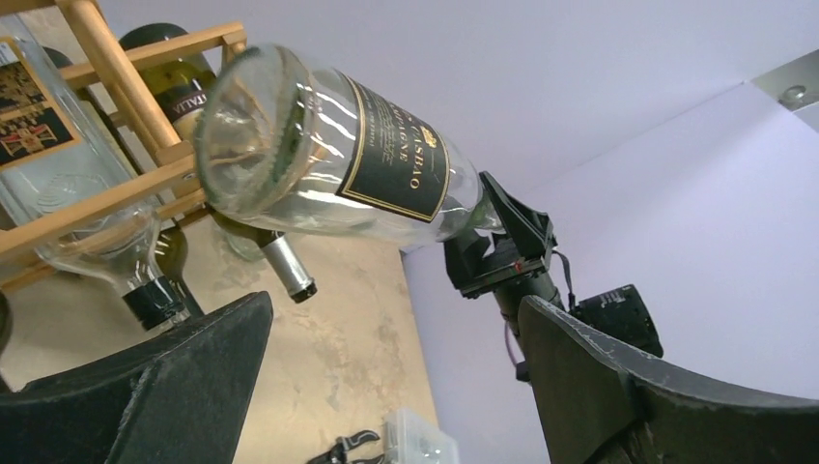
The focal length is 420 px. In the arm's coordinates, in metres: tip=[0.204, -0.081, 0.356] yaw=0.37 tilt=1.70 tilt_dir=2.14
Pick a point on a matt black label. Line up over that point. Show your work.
Matt black label: at (396, 178)
Where the gripper would land: below the picture
Error right in the picture ~ -0.005 m
Error up in the picture ~ 0.088 m
Picture right, in the arm's axes = (cos(yaw), sin(yaw)) = (cos(0.37), sin(0.37)) = (0.932, 0.362)
Picture up, in the arm's axes = (-sin(yaw), cos(yaw)) = (-0.362, 0.932)
Move = error right * picture right + error up * picture up = -0.005 * (0.932, 0.362) + 0.088 * (-0.362, 0.932) = (-0.037, 0.080) m
New position = tip + move = (0.204, -0.081) + (-0.037, 0.080) = (0.167, -0.001) m
Distance to move = sqrt((-0.037)**2 + 0.080**2) = 0.088 m
Lined up before the move (within 0.02 m)? 0.088 >= 0.02, so no
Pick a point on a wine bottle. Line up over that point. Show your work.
Wine bottle: at (323, 163)
Where the gripper would land: below the picture
Error right in the picture ~ -0.039 m
Error up in the picture ~ 0.063 m
Picture right, in the arm's axes = (cos(yaw), sin(yaw)) = (cos(0.37), sin(0.37)) = (0.932, 0.362)
Picture up, in the arm's axes = (-sin(yaw), cos(yaw)) = (-0.362, 0.932)
Move = error right * picture right + error up * picture up = -0.039 * (0.932, 0.362) + 0.063 * (-0.362, 0.932) = (-0.059, 0.045) m
New position = tip + move = (0.204, -0.081) + (-0.059, 0.045) = (0.145, -0.036) m
Distance to move = sqrt((-0.059)**2 + 0.045**2) = 0.074 m
Lined up before the move (within 0.02 m)? 0.074 >= 0.02, so no
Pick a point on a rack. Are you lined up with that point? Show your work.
Rack: at (112, 67)
Where the gripper would land: below the picture
Error right in the picture ~ -0.133 m
Error up in the picture ~ 0.150 m
Picture right, in the arm's axes = (cos(yaw), sin(yaw)) = (cos(0.37), sin(0.37)) = (0.932, 0.362)
Picture up, in the arm's axes = (-sin(yaw), cos(yaw)) = (-0.362, 0.932)
Move = error right * picture right + error up * picture up = -0.133 * (0.932, 0.362) + 0.150 * (-0.362, 0.932) = (-0.178, 0.092) m
New position = tip + move = (0.204, -0.081) + (-0.178, 0.092) = (0.026, 0.011) m
Distance to move = sqrt((-0.178)**2 + 0.092**2) = 0.200 m
Lined up (within 0.02 m)? 0.200 >= 0.02, so no
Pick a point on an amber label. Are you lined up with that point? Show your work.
Amber label: at (38, 130)
Where the gripper would land: below the picture
Error right in the picture ~ -0.132 m
Error up in the picture ~ 0.134 m
Picture right, in the arm's axes = (cos(yaw), sin(yaw)) = (cos(0.37), sin(0.37)) = (0.932, 0.362)
Picture up, in the arm's axes = (-sin(yaw), cos(yaw)) = (-0.362, 0.932)
Move = error right * picture right + error up * picture up = -0.132 * (0.932, 0.362) + 0.134 * (-0.362, 0.932) = (-0.172, 0.077) m
New position = tip + move = (0.204, -0.081) + (-0.172, 0.077) = (0.032, -0.004) m
Distance to move = sqrt((-0.172)**2 + 0.077**2) = 0.188 m
Lined up (within 0.02 m)? 0.188 >= 0.02, so no
